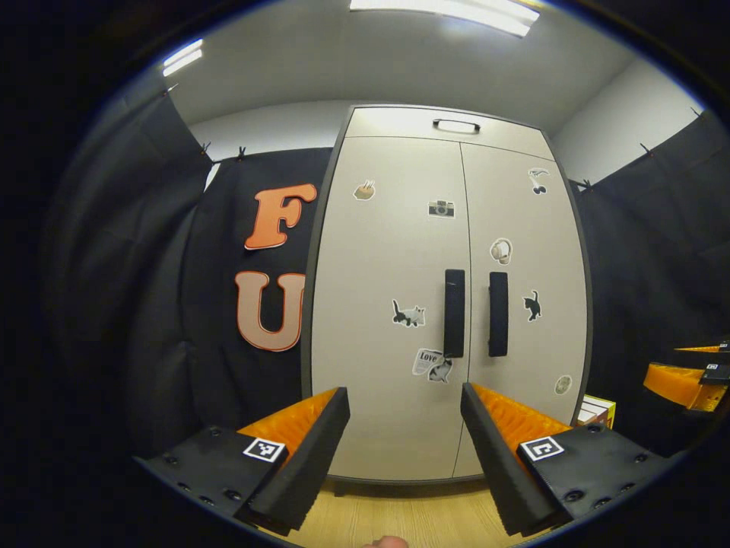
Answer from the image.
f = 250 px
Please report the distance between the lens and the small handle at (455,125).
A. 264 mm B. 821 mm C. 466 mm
C

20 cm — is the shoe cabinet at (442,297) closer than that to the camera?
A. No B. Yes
A

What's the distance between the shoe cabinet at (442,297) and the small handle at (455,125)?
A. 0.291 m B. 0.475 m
B

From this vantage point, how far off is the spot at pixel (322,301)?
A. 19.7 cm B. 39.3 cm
B

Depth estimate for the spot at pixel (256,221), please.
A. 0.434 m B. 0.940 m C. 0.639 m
B

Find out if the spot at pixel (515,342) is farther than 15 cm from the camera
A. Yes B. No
A

